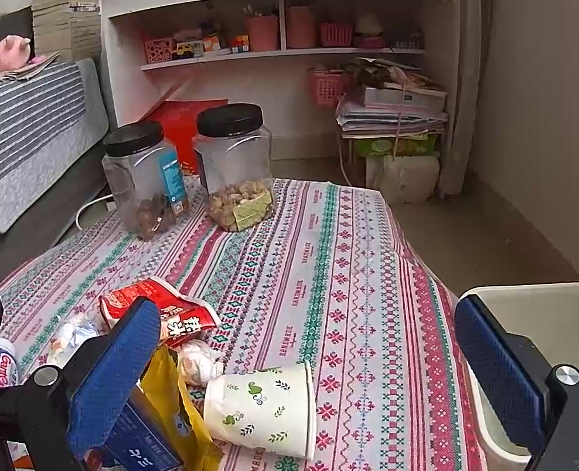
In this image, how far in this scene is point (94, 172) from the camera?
3.732ft

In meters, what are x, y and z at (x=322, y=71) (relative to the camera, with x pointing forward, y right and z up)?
(1.130, 0.107, 0.554)

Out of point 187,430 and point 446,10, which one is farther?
point 446,10

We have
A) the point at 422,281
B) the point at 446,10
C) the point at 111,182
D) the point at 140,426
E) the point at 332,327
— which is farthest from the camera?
the point at 446,10

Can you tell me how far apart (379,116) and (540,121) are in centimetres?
44.6

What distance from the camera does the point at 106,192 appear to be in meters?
1.194

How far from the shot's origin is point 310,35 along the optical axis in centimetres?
104.6

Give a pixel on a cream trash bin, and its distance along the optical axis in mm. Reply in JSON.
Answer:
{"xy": [561, 332], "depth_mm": 380}

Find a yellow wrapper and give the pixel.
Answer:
[183,409]

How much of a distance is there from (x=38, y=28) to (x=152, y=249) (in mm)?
999

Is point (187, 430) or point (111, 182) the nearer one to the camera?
point (187, 430)

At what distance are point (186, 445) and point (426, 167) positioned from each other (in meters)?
0.967

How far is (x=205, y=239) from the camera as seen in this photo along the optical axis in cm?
51.0

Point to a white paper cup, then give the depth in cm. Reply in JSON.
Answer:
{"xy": [262, 409], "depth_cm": 24.0}

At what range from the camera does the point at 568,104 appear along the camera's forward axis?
1.895 feet

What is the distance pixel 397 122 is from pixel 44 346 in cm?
95.9

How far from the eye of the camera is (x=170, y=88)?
1088 millimetres

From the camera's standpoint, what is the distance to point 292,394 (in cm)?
24.9

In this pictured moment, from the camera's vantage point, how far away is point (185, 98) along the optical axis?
1.247 m

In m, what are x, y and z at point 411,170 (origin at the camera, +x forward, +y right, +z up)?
(0.993, 0.352, 0.184)
